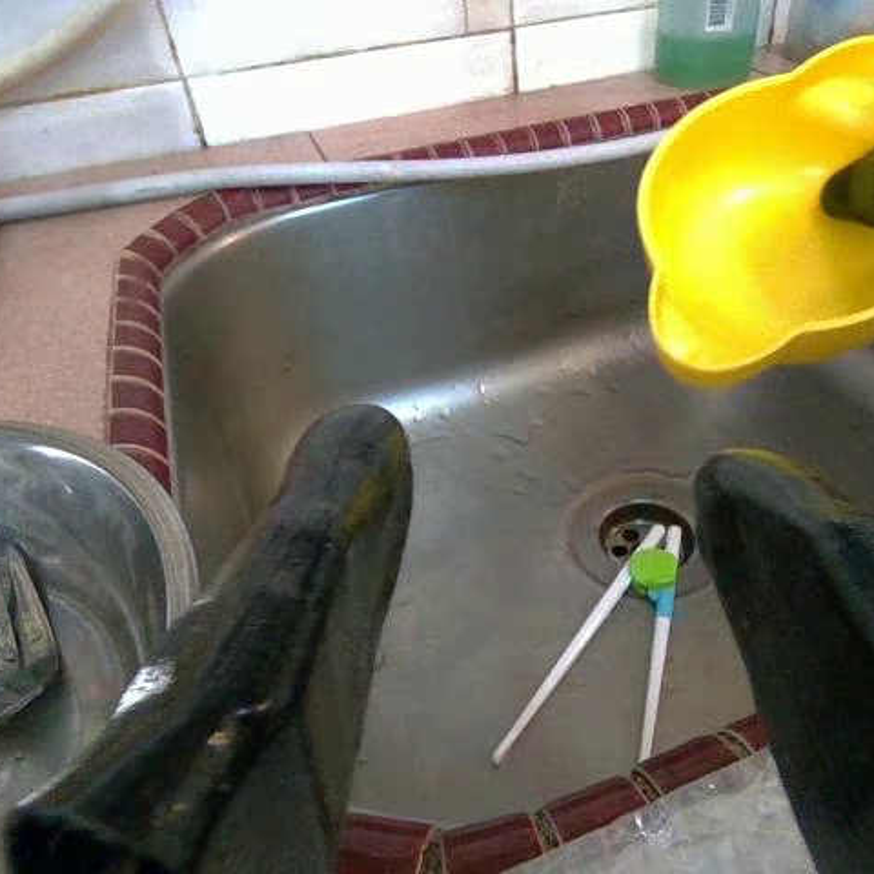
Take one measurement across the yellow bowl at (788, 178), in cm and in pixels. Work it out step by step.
Physical size: about 11.4 cm
Endpoints: (762, 80), (835, 353)
Size in the image = sqrt((835 - 762)^2 + (353 - 80)^2) = 283 px
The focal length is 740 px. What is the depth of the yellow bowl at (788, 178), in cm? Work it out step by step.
Depth = focal length * physical size / size in the image = 740 * 11.4 / 283 = 29.8 cm
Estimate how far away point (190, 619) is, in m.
0.062
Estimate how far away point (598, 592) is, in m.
0.377
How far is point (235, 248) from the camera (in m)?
0.353
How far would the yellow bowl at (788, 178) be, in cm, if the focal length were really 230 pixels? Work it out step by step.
Depth = focal length * physical size / size in the image = 230 * 11.4 / 283 = 9.3 cm
